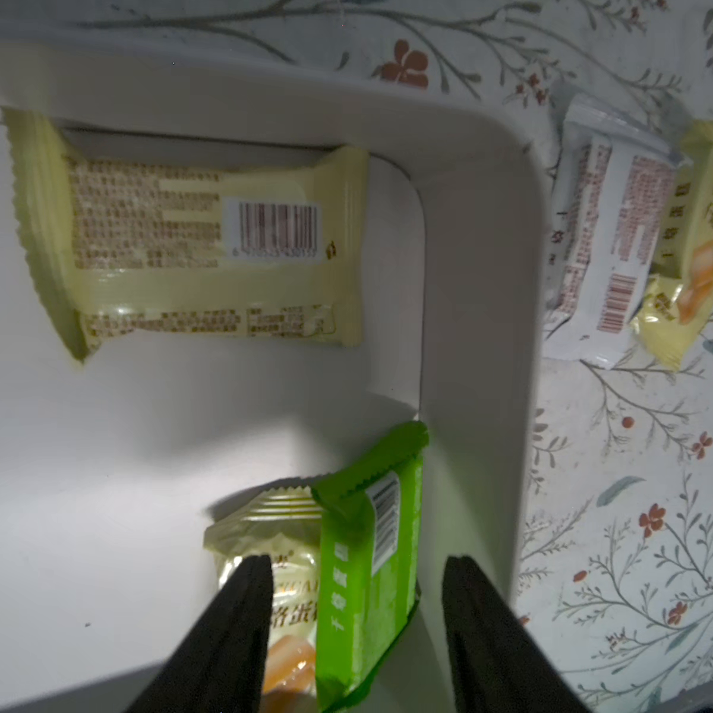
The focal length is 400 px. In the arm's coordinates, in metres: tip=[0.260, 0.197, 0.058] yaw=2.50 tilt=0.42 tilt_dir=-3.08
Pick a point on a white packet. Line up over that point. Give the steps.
White packet: at (615, 174)
Going straight down, the gripper lands at: (347, 536)
Offset right in the image ≈ 0.105 m
Offset up in the image ≈ 0.098 m
Image right, in the arm's axes = (cos(yaw), sin(yaw)) = (cos(2.50), sin(2.50)) = (-0.801, 0.598)
Image up, in the arm's axes = (-sin(yaw), cos(yaw)) = (-0.598, -0.801)
Move = offset right * image right + offset up * image up = 0.105 * (-0.801, 0.598) + 0.098 * (-0.598, -0.801) = (-0.143, -0.016) m
New position = tip + move = (0.260, 0.197) + (-0.143, -0.016) = (0.117, 0.181) m
Length of the move = sqrt((-0.143)^2 + (-0.016)^2) = 0.144 m
Already lined up (within 0.02 m)? 0.144 >= 0.02, so no
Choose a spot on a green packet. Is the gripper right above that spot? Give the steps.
Green packet: at (366, 498)
Going straight down, the gripper lands at: (347, 536)
Offset right in the image ≈ 0.006 m
Offset up in the image ≈ 0.008 m
Image right, in the arm's axes = (cos(yaw), sin(yaw)) = (cos(2.50), sin(2.50)) = (-0.801, 0.598)
Image up, in the arm's axes = (-sin(yaw), cos(yaw)) = (-0.598, -0.801)
Move = offset right * image right + offset up * image up = 0.006 * (-0.801, 0.598) + 0.008 * (-0.598, -0.801) = (-0.010, -0.003) m
New position = tip + move = (0.260, 0.197) + (-0.010, -0.003) = (0.250, 0.194) m
Length of the move = sqrt((-0.010)^2 + (-0.003)^2) = 0.010 m
Lined up (within 0.02 m)? 0.010 < 0.02, so yes
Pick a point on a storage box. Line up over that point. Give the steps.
Storage box: at (21, 518)
Going straight down, the gripper lands at: (347, 536)
Offset right in the image ≈ -0.085 m
Offset up in the image ≈ 0.004 m
Image right, in the arm's axes = (cos(yaw), sin(yaw)) = (cos(2.50), sin(2.50)) = (-0.801, 0.598)
Image up, in the arm's axes = (-sin(yaw), cos(yaw)) = (-0.598, -0.801)
Move = offset right * image right + offset up * image up = -0.085 * (-0.801, 0.598) + 0.004 * (-0.598, -0.801) = (0.066, -0.054) m
New position = tip + move = (0.260, 0.197) + (0.066, -0.054) = (0.326, 0.143) m
Length of the move = sqrt(0.066^2 + (-0.054)^2) = 0.085 m
Already lined up (within 0.02 m)? 0.085 >= 0.02, so no
